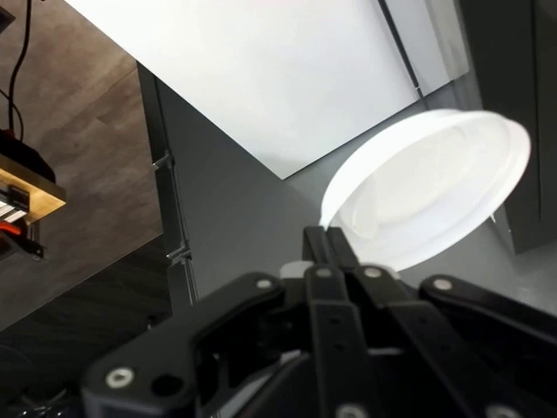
1. Depth comparison between the point at <245, 31> and the point at <40, 334>: which is farther?
A: the point at <245, 31>
B: the point at <40, 334>
B
2. checking depth order, the point at <431, 192> or the point at <258, 287> nearer the camera?
A: the point at <431, 192>
B: the point at <258, 287>
B
3. Can you tell how far the point at <83, 176> is from the camera?
A: 198.0 cm
B: 294.6 cm
C: 133.1 cm
D: 438.3 cm
A
4. Give the depth of the point at <539, 179> relative to the camera.
A: 22.7 cm
B: 14.5 cm
C: 35.3 cm
C
5. How far is the point at <263, 169> from me, looking through this camera?
A: 121.9 cm
B: 59.9 cm
C: 85.4 cm
C
6. how far the point at <258, 287> from the point at <539, 179>
A: 31.9 cm
B: 65.9 cm
A
